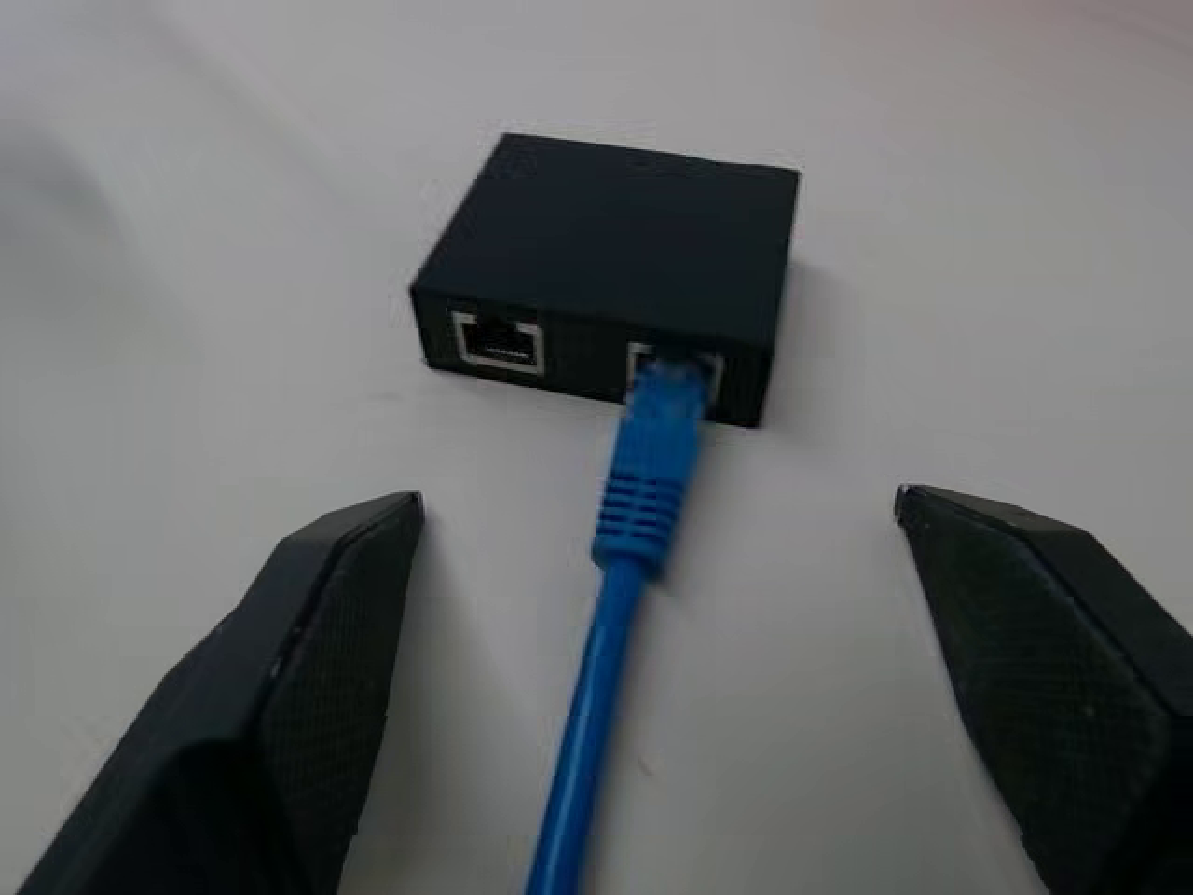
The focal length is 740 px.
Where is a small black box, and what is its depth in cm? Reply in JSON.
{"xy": [589, 280], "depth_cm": 11.4}
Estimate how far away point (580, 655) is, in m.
0.10
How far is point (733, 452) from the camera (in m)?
0.12
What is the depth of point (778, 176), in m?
0.13
